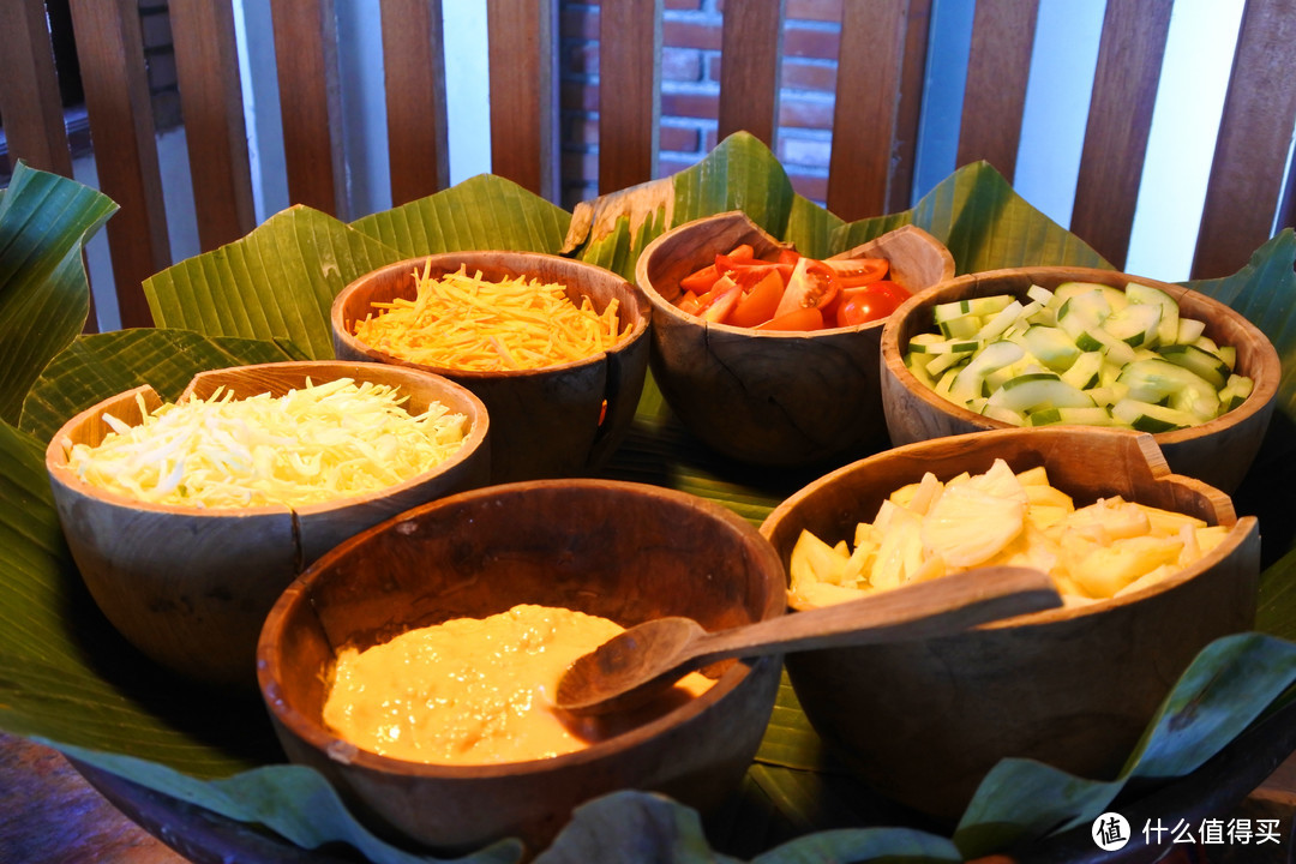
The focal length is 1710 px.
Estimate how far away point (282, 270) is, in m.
0.93
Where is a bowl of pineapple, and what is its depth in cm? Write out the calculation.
Location: (1033, 664)
Endpoints: (789, 664), (1254, 535)
Size in pixels = √((1254 - 789)² + (664 - 535)²) = 483 px
Actual size ≈ 16.8 cm
Distance = focal length · actual size / size in pixels = 1710 · 16.8 / 483 = 59.5 cm
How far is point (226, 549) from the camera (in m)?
0.62
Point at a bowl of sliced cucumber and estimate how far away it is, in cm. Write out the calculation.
Location: (1084, 364)
Endpoints: (881, 341), (1275, 388)
Size in pixels = √((1275 - 881)² + (388 - 341)²) = 397 px
Actual size ≈ 17.1 cm
Distance = focal length · actual size / size in pixels = 1710 · 17.1 / 397 = 73.7 cm
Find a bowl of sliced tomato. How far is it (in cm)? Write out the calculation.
Location: (778, 336)
Endpoints: (653, 339), (952, 276)
Size in pixels = √((952 - 653)² + (339 - 276)²) = 306 px
Actual size ≈ 14.9 cm
Distance = focal length · actual size / size in pixels = 1710 · 14.9 / 306 = 83.3 cm
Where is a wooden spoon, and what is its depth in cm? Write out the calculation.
Location: (798, 630)
Endpoints: (562, 681), (1051, 583)
Size in pixels = √((1051 - 562)² + (681 - 583)²) = 499 px
Actual size ≈ 15.7 cm
Distance = focal length · actual size / size in pixels = 1710 · 15.7 / 499 = 53.8 cm
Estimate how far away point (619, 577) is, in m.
0.65
